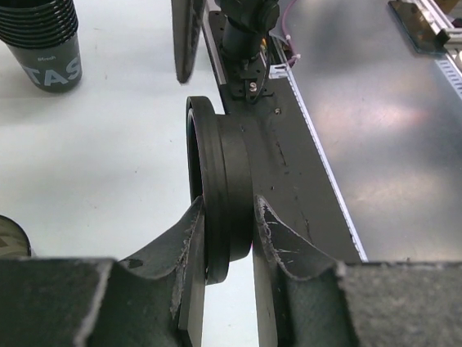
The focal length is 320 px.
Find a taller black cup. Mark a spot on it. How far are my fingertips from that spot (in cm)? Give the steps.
Where the fingertips would meet: at (230, 204), depth ≈ 14.9 cm
Taller black cup: at (29, 11), depth ≈ 31.8 cm
Forward = object depth - fingertip depth = 31.8 - 14.9 = 16.9 cm
Right of the fingertips ≈ -20.5 cm
Down from the fingertips ≈ -17.5 cm
Distance = √(forward² + right² + down²) = √(16.9² + (-20.5)² + (-17.5)²) = 31.8 cm
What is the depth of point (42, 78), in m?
0.398
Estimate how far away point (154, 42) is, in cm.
52.2
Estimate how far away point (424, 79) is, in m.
0.610
